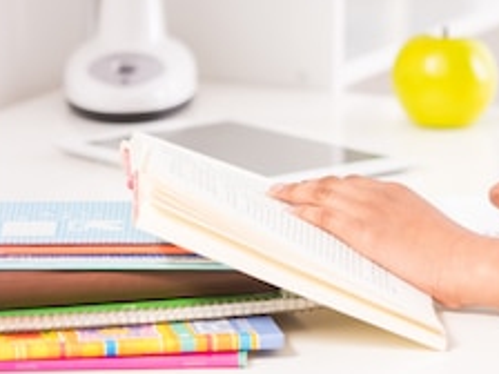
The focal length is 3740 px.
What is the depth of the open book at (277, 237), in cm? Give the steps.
Endpoints: (126, 174), (433, 302)
True size ~ 22.5 cm
Apparent size = sqrt((433 - 126)**2 + (302 - 174)**2) = 333 px
Depth = focal length * true size / apparent size = 3740 * 22.5 / 333 = 252.7 cm
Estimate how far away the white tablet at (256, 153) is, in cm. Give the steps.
Endpoints: (68, 142), (407, 168)
True size ~ 27.4 cm
Apparent size = sqrt((407 - 68)**2 + (168 - 142)**2) = 340 px
Depth = focal length * true size / apparent size = 3740 * 27.4 / 340 = 301.4 cm
